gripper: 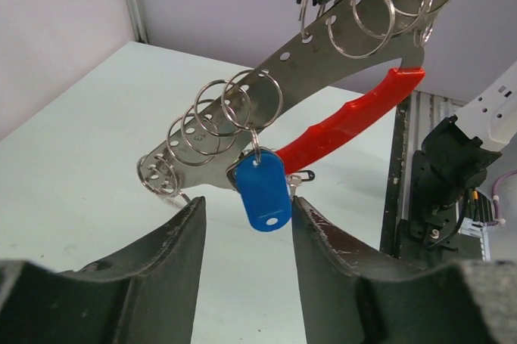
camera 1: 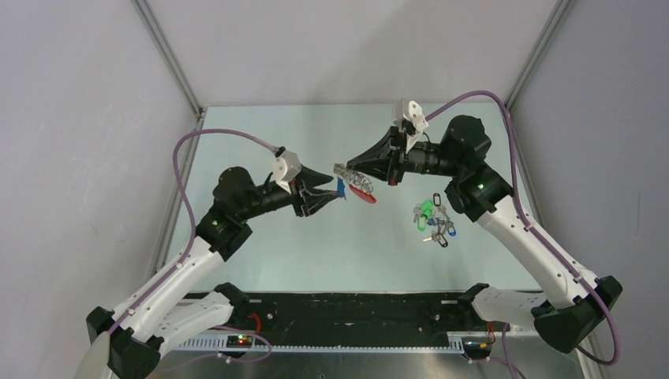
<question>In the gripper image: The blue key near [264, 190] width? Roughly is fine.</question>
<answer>Probably around 2 cm.</answer>
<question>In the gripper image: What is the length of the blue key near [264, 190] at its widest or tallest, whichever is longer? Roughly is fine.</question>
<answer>around 4 cm</answer>
